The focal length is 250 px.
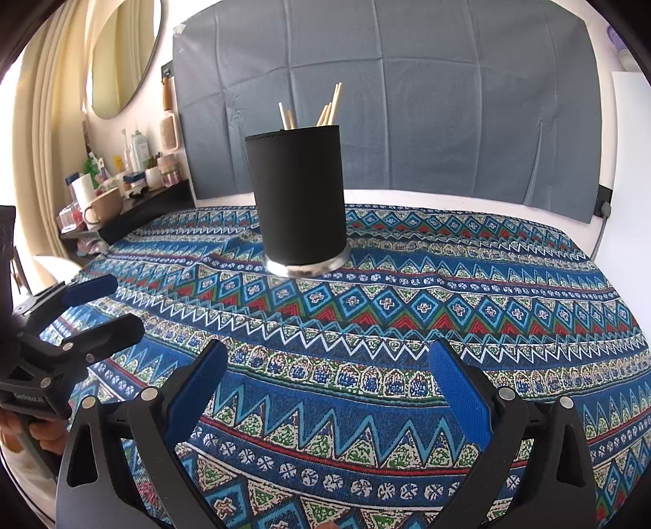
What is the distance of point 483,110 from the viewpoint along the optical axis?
1.195ft

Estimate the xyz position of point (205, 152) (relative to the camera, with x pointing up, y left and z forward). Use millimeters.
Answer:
(342, 346, 603)

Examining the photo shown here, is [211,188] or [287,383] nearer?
[287,383]

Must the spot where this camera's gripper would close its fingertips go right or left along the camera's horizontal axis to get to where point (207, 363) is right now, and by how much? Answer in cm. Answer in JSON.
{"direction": "left", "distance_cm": 4.9}

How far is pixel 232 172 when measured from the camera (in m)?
0.62

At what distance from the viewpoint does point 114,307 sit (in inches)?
10.29

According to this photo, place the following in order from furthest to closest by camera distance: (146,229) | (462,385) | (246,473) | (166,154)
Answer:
(166,154) > (146,229) > (246,473) > (462,385)

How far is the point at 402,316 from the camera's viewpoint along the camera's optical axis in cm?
22.6

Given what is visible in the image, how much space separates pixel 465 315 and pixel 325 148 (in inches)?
8.62

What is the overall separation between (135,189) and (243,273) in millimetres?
645

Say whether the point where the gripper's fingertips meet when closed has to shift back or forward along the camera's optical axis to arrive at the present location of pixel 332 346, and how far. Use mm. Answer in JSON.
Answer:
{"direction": "forward", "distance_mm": 73}

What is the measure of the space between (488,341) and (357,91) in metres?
0.51

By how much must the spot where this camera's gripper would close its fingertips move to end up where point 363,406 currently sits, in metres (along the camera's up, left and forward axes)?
(-0.057, -0.025, 0.025)

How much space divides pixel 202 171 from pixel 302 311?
2.066 ft

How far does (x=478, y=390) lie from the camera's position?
0.207 feet

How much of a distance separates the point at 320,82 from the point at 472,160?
37.3 cm

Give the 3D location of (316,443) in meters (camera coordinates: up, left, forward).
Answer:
(-0.110, 0.006, 0.133)

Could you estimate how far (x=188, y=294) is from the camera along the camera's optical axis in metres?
0.28

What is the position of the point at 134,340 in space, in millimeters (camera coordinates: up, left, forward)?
(-40, 110, 109)

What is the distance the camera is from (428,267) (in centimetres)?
28.4

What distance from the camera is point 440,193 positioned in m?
0.50

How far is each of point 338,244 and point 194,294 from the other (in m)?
0.19

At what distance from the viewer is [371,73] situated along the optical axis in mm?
395

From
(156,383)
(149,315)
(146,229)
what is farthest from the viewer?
(146,229)

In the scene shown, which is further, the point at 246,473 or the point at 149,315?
the point at 149,315

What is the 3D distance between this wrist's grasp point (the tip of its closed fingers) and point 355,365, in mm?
71
